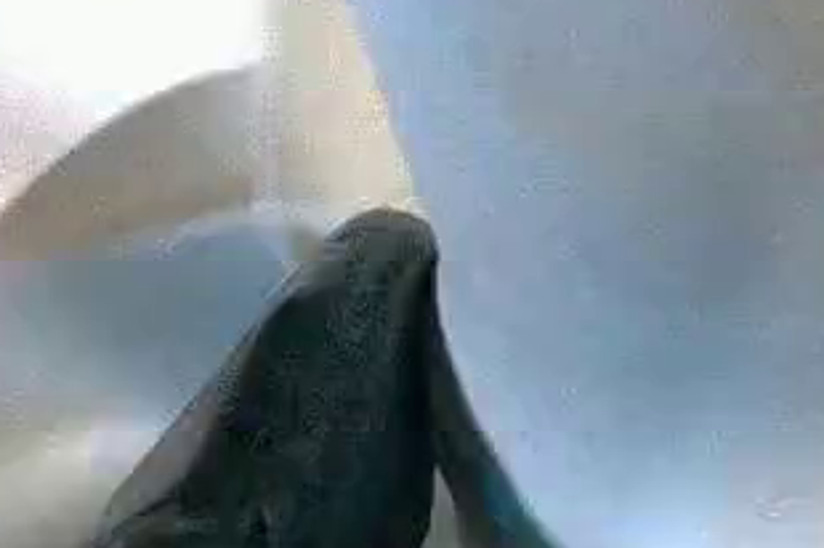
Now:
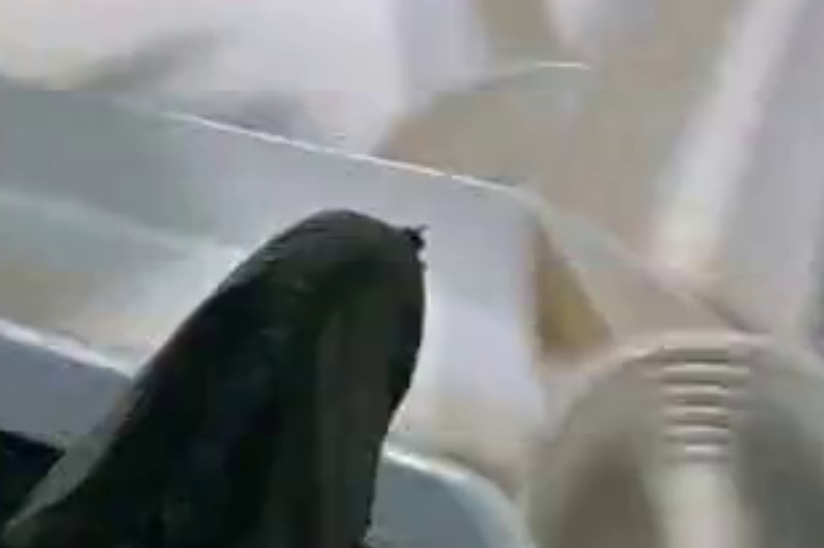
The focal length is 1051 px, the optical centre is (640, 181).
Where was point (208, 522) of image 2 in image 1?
on the gripper
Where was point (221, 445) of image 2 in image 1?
on the gripper
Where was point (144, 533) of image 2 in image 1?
on the gripper
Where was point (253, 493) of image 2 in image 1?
on the gripper
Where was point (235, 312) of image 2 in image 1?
on the gripper
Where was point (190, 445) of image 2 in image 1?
on the gripper
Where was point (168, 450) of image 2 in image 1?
on the gripper
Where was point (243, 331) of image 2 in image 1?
on the gripper
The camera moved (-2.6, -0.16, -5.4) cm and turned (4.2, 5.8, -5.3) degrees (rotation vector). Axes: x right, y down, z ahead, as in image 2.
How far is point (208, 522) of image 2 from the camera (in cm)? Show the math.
Match in image 1: it moves with the camera, so can't triangulate
Estimated depth ≈ 5.8 cm
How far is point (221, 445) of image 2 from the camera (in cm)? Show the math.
Match in image 1: it moves with the camera, so can't triangulate
Estimated depth ≈ 6.1 cm
